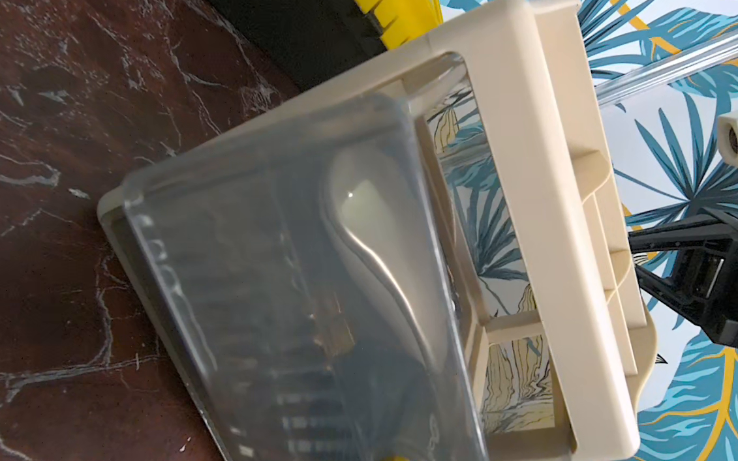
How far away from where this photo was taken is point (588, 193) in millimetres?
255

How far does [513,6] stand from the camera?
190mm

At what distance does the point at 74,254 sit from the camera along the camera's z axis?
258mm

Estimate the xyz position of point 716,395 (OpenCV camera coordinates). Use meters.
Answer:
(0.544, 0.242, 0.640)

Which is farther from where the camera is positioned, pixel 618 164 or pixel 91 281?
pixel 618 164

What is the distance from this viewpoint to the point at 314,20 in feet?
1.47

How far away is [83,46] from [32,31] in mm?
29

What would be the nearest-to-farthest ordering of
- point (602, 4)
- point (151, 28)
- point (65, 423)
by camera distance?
1. point (65, 423)
2. point (151, 28)
3. point (602, 4)

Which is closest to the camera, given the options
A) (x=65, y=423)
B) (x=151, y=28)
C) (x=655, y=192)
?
(x=65, y=423)

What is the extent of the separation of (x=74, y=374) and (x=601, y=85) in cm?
96.1

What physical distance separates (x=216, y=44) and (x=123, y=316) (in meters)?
0.27

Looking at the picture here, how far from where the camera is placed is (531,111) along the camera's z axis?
196 millimetres

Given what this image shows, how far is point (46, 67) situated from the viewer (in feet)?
0.91

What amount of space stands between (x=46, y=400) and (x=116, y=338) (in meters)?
0.05

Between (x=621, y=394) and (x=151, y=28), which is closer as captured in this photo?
(x=621, y=394)

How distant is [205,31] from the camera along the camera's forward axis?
0.42 metres

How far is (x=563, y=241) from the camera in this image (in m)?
0.20

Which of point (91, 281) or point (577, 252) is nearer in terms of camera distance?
point (577, 252)

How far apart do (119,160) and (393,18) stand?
0.28 meters

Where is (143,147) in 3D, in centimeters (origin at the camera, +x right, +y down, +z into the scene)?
(-15.7, -5.3, 32.2)

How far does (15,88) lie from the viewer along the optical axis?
0.849ft

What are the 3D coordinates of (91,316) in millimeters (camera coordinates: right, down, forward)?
(-155, 46, 254)

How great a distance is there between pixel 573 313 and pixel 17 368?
0.889ft
